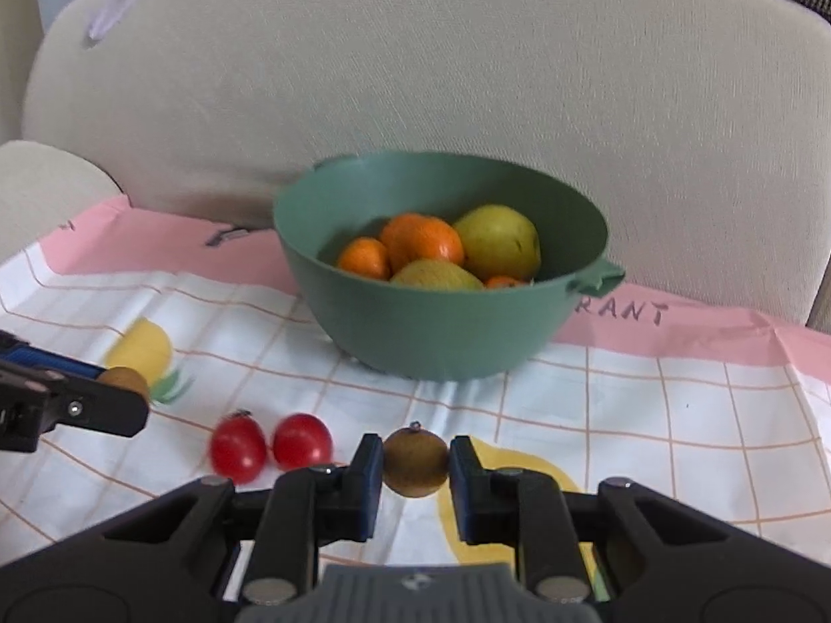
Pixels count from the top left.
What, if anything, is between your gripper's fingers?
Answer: A small round brown object
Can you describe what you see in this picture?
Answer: A green bowl of fruit sits on a white and pink cloth with a grid pattern, in front of a light padded backrest, with two small red tomatoes and dark gripper parts in the foreground.
Grasp planning: width of the green bowl at (445, 334)? Report lengths in inches. No need to be exact.
Answer: 7
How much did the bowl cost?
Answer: Can't tell from a photo
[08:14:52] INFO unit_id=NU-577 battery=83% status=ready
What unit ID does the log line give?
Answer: The log line gives the unit ID as NU-577.
Give me the depth of the green bowl at (445, 334). Report lengths in inches. No need to be exact.
Answer: 9
